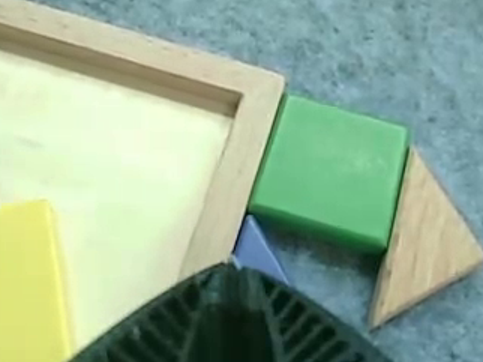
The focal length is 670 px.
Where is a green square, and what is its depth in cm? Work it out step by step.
Location: (330, 173)
Opposite edges: (266, 155), (397, 192)
Apparent size = √((397 - 266)² + (192 - 155)²) = 136 px
True size ≈ 3.5 cm
Distance = focal length · true size / apparent size = 670 · 3.5 / 136 = 17.2 cm
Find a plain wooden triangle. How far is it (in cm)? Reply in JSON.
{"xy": [434, 248], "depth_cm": 16.6}
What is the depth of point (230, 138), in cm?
17.7
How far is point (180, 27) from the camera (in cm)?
19.7
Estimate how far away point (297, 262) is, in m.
0.170
